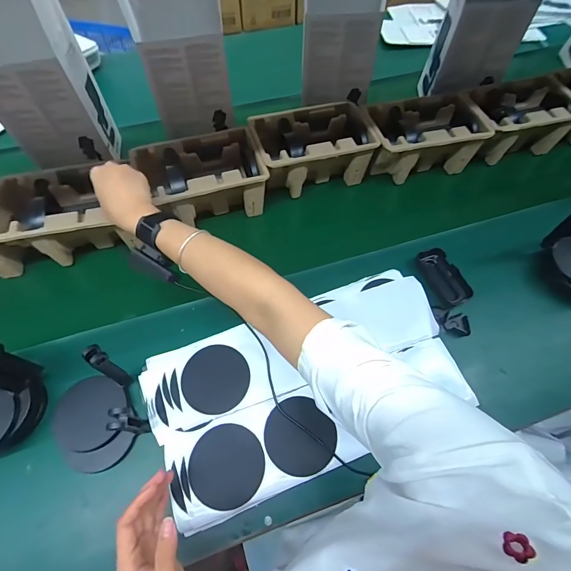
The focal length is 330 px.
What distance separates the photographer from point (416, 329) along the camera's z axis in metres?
0.51

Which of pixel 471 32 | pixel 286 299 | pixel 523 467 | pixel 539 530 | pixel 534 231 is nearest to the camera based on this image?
pixel 539 530

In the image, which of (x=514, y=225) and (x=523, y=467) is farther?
(x=514, y=225)

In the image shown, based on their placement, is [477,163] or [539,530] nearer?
[539,530]

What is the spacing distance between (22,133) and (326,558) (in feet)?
2.61

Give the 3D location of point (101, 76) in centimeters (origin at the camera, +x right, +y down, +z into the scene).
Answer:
(-51.6, -58.6, 93.0)

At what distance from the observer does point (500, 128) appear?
66.2 centimetres

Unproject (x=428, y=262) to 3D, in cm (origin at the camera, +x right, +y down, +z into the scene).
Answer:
(26.5, -4.3, 61.5)

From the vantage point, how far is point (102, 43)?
2.996 ft

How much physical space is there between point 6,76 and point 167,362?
1.720 feet

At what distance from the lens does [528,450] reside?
203mm

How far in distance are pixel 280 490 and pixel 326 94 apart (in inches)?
30.04

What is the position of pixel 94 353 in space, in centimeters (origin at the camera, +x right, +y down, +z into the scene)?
(-24.2, 8.6, 42.0)

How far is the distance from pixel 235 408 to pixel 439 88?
0.86m

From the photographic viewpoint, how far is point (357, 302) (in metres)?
0.54

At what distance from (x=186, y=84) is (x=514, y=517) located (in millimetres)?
745

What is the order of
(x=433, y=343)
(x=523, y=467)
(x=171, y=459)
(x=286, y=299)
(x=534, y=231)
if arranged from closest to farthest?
1. (x=523, y=467)
2. (x=286, y=299)
3. (x=171, y=459)
4. (x=433, y=343)
5. (x=534, y=231)

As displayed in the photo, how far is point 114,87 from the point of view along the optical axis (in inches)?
37.55

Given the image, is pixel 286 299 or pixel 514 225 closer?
pixel 286 299

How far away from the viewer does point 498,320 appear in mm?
814

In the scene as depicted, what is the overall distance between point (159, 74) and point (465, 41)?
0.64m

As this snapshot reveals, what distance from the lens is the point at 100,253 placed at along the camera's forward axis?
0.64m

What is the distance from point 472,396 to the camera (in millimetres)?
475
